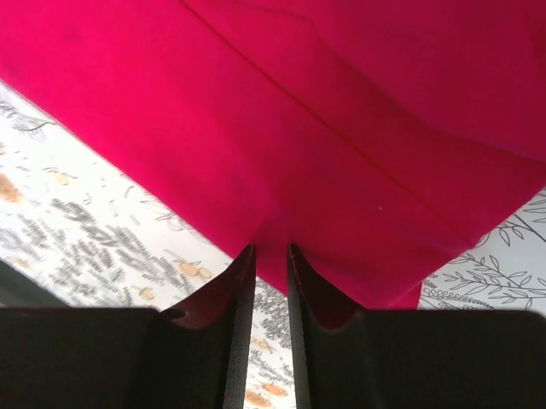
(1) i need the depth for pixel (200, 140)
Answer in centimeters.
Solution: 13.4 centimeters
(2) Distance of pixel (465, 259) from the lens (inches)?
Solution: 5.2 inches
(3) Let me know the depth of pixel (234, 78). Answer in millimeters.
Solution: 115 millimeters
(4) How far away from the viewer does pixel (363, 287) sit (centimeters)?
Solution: 15.1 centimeters
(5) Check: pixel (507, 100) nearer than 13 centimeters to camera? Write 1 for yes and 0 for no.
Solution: 1
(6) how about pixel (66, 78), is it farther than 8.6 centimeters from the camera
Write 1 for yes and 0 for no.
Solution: 1
